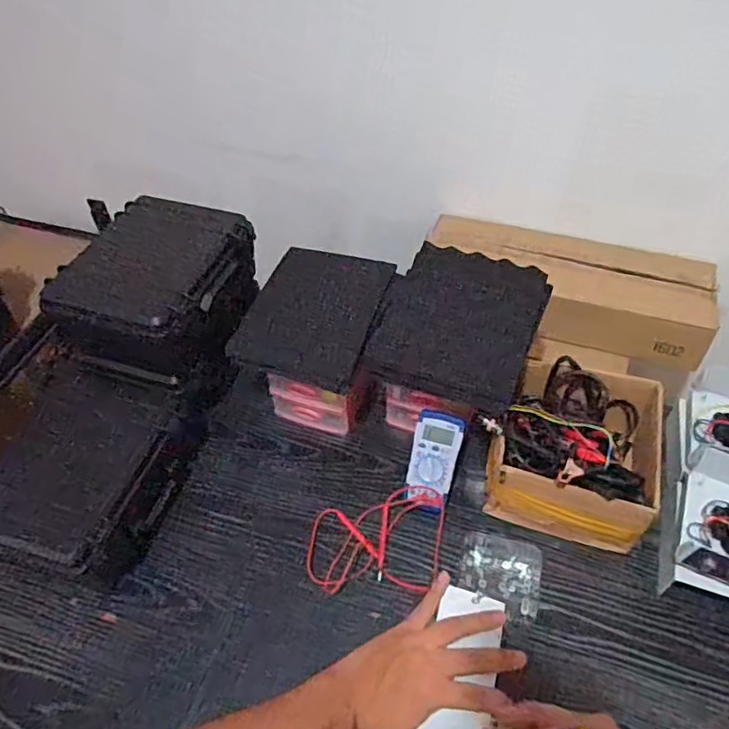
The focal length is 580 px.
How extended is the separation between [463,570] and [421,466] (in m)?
0.146

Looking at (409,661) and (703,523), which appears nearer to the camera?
(409,661)

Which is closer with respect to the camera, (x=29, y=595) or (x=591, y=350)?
(x=29, y=595)

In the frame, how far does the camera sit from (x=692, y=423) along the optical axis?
2.668 feet

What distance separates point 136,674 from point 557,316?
91.8 centimetres

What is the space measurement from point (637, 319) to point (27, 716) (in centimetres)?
113.2

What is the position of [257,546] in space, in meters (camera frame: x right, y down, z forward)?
(-0.146, 0.250, 0.794)

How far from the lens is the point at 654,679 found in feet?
2.252

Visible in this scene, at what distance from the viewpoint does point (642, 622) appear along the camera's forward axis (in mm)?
718

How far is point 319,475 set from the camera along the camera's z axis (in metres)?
0.882

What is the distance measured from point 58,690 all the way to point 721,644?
2.635 ft

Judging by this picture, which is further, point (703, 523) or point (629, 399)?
point (629, 399)

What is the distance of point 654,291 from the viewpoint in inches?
43.30

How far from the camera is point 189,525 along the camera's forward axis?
0.819 m

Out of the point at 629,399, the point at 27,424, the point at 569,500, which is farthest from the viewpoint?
the point at 27,424

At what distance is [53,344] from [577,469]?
2.716ft

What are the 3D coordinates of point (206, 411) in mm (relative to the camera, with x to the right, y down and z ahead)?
(-235, 70, 860)

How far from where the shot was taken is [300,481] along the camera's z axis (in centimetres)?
87.7

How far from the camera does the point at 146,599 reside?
0.757 m

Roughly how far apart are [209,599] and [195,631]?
4.2 centimetres

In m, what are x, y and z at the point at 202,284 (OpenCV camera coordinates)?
(-0.233, -0.116, 0.834)

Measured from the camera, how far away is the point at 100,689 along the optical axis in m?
0.702

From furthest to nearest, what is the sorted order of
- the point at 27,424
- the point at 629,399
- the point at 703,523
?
the point at 27,424 → the point at 629,399 → the point at 703,523
